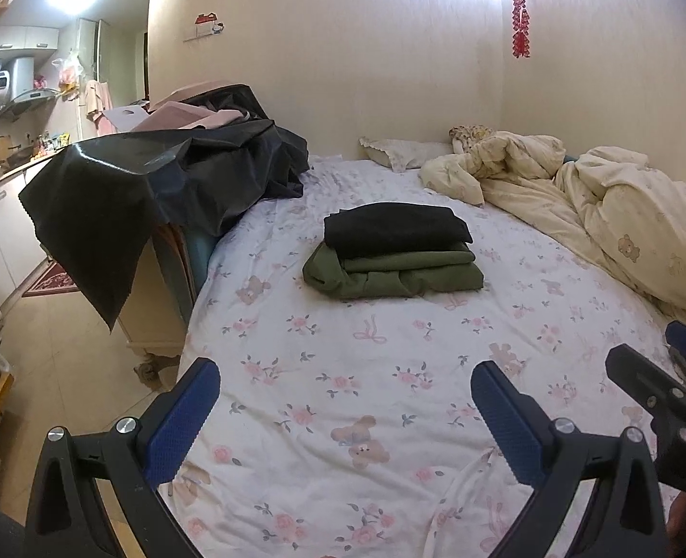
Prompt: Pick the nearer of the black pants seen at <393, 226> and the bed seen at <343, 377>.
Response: The bed.

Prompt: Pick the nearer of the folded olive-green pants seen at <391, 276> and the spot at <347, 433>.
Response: The spot at <347, 433>.

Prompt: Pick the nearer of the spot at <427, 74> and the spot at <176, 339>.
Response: The spot at <176, 339>.

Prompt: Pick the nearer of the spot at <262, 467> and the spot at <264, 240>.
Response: The spot at <262, 467>.

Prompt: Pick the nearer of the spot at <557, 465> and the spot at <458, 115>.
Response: The spot at <557, 465>.

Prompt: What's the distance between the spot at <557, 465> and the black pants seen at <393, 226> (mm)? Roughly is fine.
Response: 524 mm.

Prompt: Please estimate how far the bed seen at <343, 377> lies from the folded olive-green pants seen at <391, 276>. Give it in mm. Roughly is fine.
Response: 218 mm.

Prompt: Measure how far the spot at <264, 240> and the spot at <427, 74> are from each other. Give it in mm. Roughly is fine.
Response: 1424 mm.

